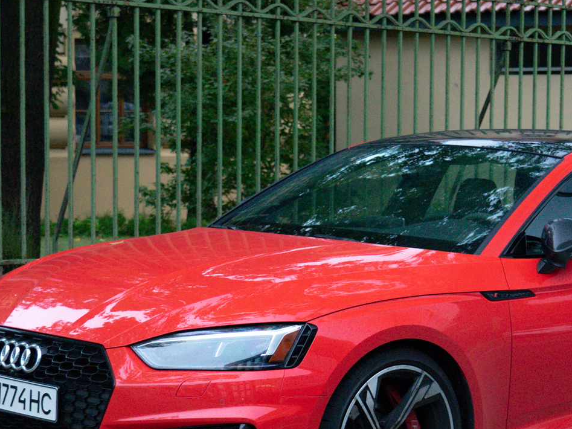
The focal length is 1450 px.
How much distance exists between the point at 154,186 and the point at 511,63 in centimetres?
299

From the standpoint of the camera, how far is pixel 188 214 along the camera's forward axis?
9792 mm

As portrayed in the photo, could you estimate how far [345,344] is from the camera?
505 centimetres

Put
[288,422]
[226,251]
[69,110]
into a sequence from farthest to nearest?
[69,110], [226,251], [288,422]

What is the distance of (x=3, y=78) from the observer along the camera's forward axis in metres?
9.60

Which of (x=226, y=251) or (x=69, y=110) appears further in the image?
(x=69, y=110)

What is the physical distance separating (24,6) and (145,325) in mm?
4375

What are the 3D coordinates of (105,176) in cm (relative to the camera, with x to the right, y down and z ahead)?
(-163, -34, 1320)

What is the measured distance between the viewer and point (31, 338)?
17.3 feet

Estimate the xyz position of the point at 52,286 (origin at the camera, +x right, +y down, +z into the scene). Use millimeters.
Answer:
(-889, 277, 5562)

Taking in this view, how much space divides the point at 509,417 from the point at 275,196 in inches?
69.1

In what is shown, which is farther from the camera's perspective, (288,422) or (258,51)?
(258,51)

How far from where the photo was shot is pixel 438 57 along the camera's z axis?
1292 cm

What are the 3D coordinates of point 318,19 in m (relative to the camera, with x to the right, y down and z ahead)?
(0.22, -1.30, 9.72)

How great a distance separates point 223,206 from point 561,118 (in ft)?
10.5

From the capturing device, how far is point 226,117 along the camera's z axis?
1010 centimetres

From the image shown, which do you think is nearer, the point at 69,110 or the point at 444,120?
the point at 69,110

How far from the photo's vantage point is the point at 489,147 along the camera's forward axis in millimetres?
6492

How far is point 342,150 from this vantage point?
7070 millimetres

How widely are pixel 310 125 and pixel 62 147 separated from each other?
38.2 feet

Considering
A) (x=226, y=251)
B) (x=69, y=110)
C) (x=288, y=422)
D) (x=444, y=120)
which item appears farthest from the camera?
(x=444, y=120)

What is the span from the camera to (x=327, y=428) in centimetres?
505

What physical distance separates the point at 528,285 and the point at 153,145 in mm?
4772
